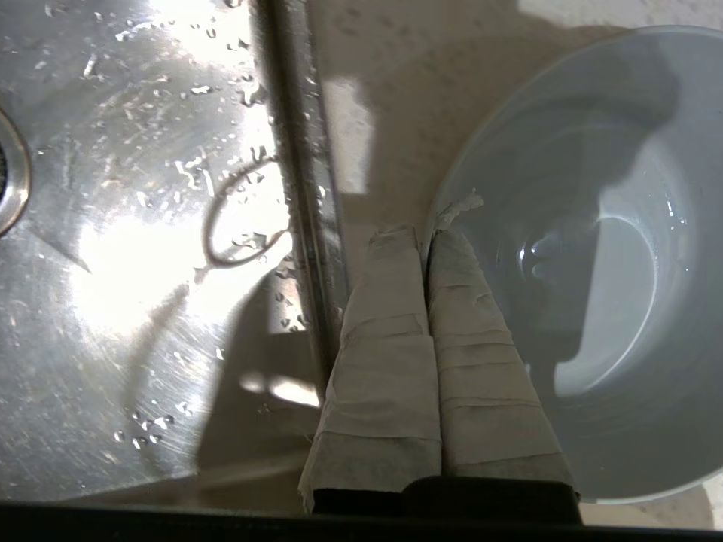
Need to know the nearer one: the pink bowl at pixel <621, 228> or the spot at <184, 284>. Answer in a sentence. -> I can't see the pink bowl here.
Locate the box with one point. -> I can't tell, because I don't see any box.
The sink at pixel <113, 301> is how far from the camera? A rough figure will do. Answer in a sentence. -> Seen from the camera, the sink at pixel <113, 301> lies at a depth of 0.36 m.
Locate a speckled counter and estimate the distance from the camera (meters). -> <408, 68>, 0.17 m
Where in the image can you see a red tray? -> This photo doesn't show any red tray.
